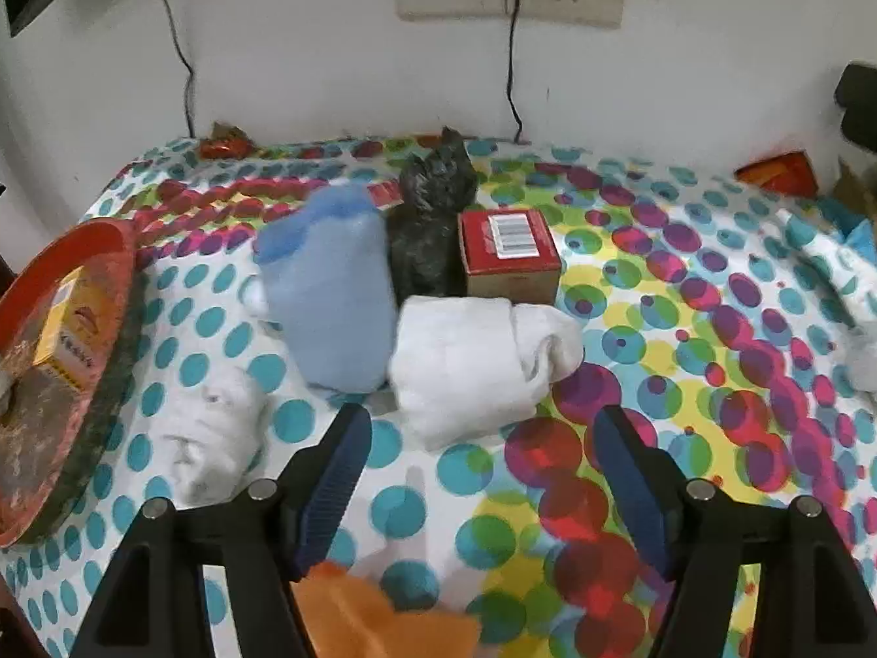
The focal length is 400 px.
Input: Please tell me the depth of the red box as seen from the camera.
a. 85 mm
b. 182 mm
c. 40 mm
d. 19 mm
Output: b
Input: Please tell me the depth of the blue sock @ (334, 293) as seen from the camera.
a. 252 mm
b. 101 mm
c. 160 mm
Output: c
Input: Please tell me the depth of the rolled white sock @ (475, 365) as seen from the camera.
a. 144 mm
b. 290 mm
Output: a
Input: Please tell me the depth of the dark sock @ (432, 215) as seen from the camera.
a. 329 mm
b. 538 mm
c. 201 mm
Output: c
